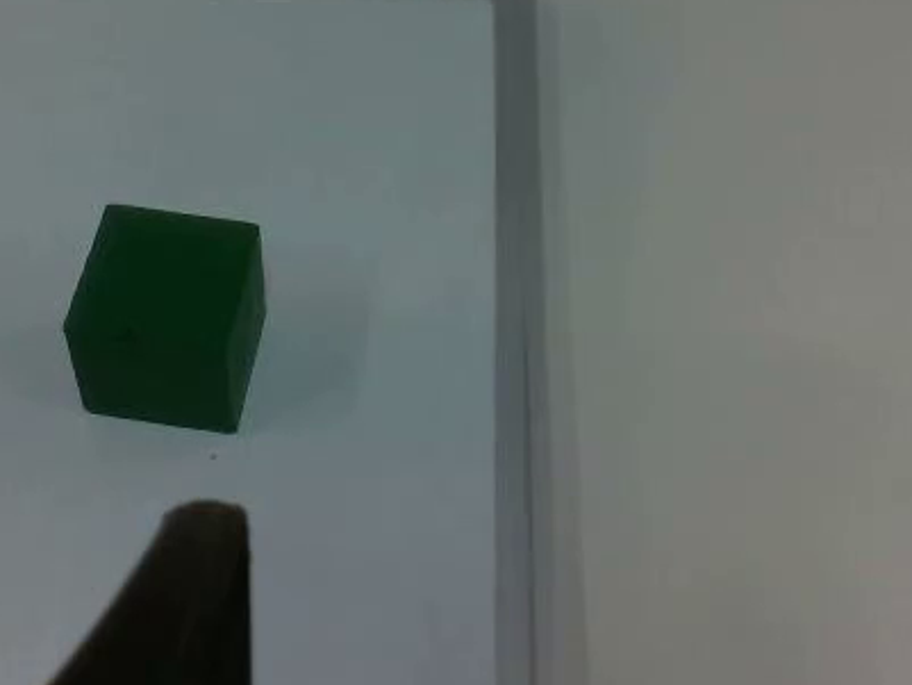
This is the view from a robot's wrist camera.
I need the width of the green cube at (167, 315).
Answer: 6.2 centimetres.
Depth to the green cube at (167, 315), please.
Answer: 39.9 centimetres.
